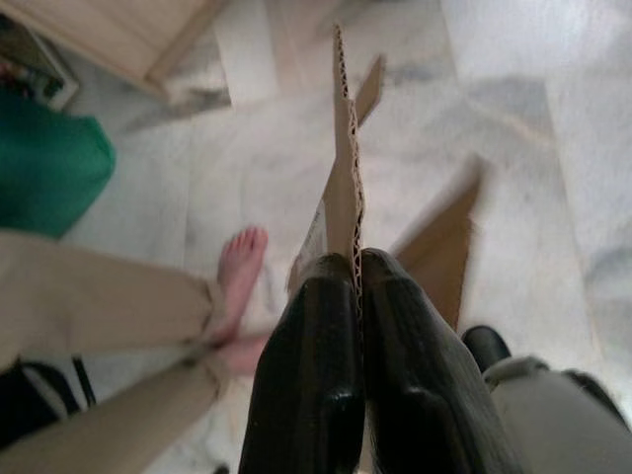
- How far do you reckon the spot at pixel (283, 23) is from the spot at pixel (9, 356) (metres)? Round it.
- ~0.74 metres
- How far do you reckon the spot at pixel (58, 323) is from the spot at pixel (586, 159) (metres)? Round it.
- ~0.72 metres
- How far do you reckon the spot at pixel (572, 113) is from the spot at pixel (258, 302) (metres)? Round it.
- ~0.63 metres
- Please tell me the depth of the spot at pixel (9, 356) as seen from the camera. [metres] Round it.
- ~0.33 metres
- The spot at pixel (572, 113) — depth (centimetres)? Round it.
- ~62 centimetres
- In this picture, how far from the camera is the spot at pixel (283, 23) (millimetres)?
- ~803 millimetres
